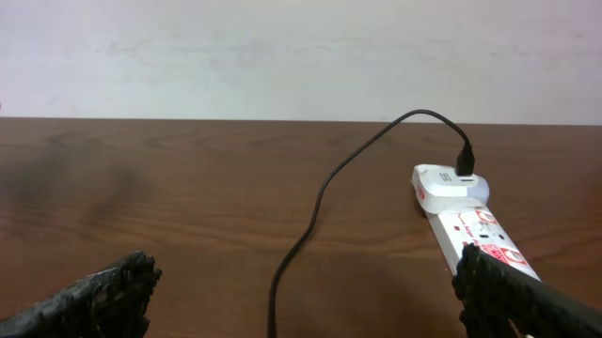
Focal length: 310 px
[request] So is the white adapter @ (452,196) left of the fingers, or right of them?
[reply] For alignment with the white adapter @ (452,196), the direction of travel is right.
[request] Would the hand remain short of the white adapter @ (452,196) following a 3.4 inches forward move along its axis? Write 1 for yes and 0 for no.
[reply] 1
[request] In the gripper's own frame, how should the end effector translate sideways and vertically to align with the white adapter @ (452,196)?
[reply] Aligning the claw with the white adapter @ (452,196) in the gripper's own frame takes 16.1 centimeters to the right and 8.9 centimeters down.
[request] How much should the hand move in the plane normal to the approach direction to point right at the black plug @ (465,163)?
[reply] To center the black plug @ (465,163) on the tool axis, the gripper moves 17.7 centimeters to the right and 6.0 centimeters down.
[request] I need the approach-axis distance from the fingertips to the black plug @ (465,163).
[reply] The remaining forward travel before the fingers are even with the black plug @ (465,163) is 22.7 centimeters.
